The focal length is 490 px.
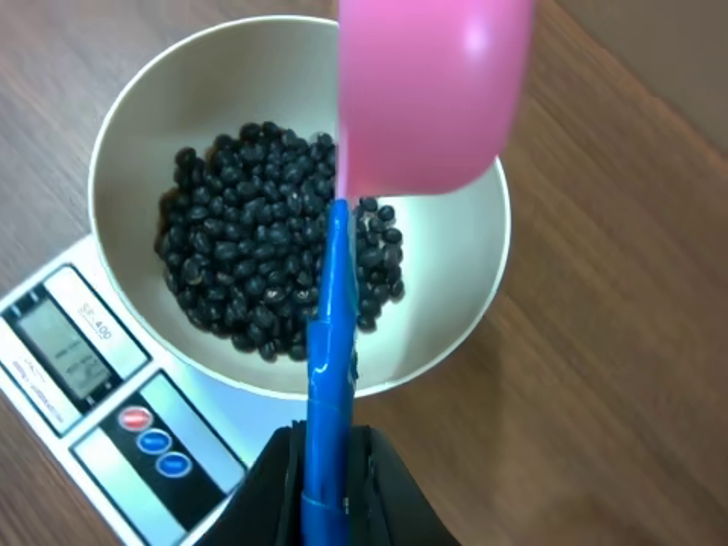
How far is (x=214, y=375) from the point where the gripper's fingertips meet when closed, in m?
0.082

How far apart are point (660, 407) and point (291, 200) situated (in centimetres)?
26.0

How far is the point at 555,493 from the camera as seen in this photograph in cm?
28.4

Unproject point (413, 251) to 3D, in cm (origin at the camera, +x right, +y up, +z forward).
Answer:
(2.5, 1.2, 26.1)

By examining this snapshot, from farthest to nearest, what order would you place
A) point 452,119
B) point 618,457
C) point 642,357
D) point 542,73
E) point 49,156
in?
point 542,73
point 642,357
point 618,457
point 49,156
point 452,119

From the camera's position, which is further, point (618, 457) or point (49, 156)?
point (618, 457)

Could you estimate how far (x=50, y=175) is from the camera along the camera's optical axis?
0.891 ft

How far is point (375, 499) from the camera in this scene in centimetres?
6.7

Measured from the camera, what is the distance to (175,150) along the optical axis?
0.741 ft

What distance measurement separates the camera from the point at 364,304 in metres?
0.246

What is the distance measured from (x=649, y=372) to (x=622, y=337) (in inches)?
1.05

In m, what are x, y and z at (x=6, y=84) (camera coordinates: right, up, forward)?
(-0.217, 0.115, 0.282)

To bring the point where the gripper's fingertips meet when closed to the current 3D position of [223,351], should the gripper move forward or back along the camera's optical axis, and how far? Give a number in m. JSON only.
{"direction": "forward", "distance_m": 0.119}

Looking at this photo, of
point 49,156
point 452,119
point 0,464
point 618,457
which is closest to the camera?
point 452,119

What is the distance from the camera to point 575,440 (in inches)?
11.65

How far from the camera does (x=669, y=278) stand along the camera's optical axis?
0.348 m

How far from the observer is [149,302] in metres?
0.186

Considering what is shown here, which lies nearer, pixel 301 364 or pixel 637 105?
pixel 301 364

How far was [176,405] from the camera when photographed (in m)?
0.230

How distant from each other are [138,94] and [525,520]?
0.942ft

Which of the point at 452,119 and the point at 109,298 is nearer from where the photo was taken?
the point at 452,119

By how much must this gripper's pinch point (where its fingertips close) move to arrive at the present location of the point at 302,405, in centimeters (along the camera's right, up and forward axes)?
(-2.4, -3.1, 14.8)

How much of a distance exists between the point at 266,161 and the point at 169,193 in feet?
0.165

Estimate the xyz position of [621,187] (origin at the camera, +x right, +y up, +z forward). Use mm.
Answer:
(184, 62, 364)

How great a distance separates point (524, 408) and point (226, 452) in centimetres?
17.2

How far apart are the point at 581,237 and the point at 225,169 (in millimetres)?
240

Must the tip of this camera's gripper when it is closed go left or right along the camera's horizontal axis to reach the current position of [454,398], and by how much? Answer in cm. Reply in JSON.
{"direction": "right", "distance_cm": 5.8}
